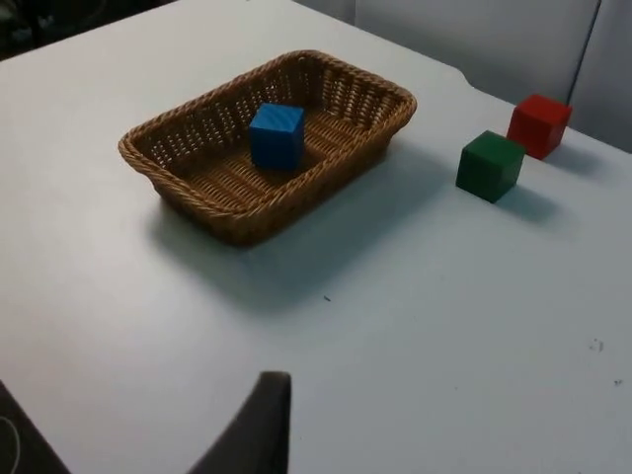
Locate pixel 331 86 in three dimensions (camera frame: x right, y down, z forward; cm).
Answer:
(2.0, -21.1, 75.8)

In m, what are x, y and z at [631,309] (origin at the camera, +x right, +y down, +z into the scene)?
(0.287, 0.050, 0.552)

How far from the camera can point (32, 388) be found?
483 millimetres

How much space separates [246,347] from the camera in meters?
0.51

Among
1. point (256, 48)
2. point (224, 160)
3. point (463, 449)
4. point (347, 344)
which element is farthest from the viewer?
point (256, 48)

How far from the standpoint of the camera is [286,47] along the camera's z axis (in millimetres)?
921

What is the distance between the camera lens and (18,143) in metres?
0.73

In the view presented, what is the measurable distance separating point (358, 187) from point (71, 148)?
0.34 meters

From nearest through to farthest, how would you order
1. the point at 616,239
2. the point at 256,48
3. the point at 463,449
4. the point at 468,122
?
the point at 463,449 → the point at 616,239 → the point at 468,122 → the point at 256,48

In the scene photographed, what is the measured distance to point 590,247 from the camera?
61.3cm

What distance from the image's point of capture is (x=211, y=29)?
0.96 m

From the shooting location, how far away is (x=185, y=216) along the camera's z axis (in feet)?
2.08

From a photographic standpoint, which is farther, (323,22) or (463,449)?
(323,22)

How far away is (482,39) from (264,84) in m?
0.35

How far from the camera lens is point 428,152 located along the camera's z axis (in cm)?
72.8

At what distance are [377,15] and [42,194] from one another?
0.62 meters

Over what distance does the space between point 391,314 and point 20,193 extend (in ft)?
1.39

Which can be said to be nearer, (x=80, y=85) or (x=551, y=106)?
(x=551, y=106)

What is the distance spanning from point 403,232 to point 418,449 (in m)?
0.24

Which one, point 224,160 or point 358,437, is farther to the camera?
point 224,160

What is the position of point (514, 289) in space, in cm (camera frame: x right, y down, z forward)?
(18.8, 3.4, 56.8)

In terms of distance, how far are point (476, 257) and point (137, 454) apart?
35.9 cm

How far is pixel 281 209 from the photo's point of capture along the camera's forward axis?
0.60 m
